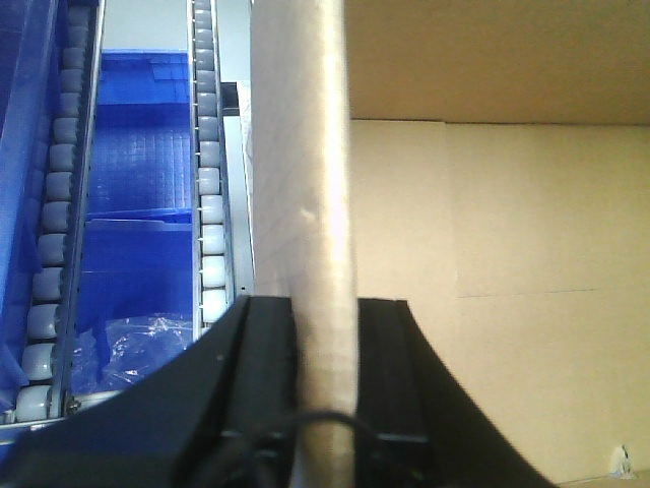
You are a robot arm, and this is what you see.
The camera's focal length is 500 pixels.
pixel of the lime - Not found
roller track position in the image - (214, 203)
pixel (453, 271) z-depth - 34.7 cm
